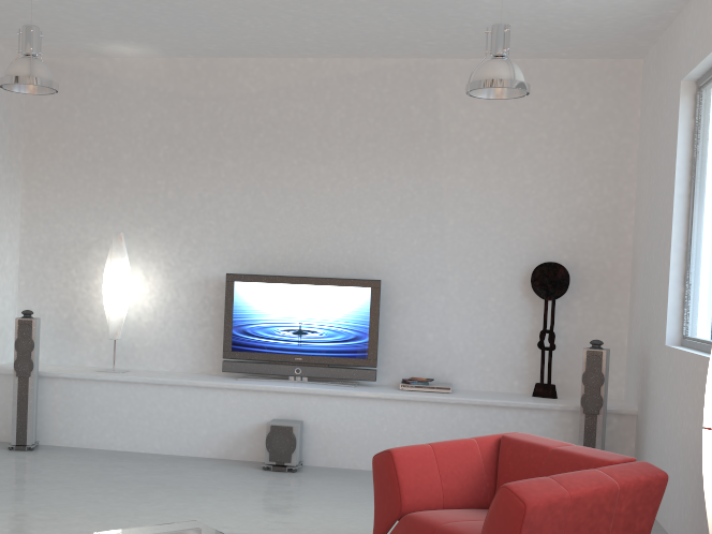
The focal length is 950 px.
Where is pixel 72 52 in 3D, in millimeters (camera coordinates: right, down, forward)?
(-2557, -1938, 8525)

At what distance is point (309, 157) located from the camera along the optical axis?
8.49 m

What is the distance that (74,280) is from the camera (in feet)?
28.5

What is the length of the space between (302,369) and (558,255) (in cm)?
238

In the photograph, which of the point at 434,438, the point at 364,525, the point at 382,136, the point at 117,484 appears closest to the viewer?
the point at 364,525

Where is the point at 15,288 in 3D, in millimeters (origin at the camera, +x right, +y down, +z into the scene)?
(-3183, 202, 8707)

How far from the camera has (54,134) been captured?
8.75 metres

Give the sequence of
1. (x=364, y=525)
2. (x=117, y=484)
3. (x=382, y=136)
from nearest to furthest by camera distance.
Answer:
(x=364, y=525)
(x=117, y=484)
(x=382, y=136)

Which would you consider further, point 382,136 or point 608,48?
point 382,136

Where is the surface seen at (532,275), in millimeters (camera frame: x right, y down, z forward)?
(1472, 72, 8094)

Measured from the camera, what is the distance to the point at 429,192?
27.4 feet

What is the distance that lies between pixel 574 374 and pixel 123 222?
13.9ft

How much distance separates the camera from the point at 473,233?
832 cm

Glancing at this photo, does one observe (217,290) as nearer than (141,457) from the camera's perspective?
No

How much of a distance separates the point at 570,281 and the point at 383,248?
1.62m

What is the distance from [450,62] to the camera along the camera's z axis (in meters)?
8.37

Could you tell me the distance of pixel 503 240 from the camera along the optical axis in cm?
829

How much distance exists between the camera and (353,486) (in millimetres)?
7115

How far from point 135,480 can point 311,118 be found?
11.6 ft

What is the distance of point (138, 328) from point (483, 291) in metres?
3.12

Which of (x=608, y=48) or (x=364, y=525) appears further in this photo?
(x=608, y=48)

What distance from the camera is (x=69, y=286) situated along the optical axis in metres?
8.71

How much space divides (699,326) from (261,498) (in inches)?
123
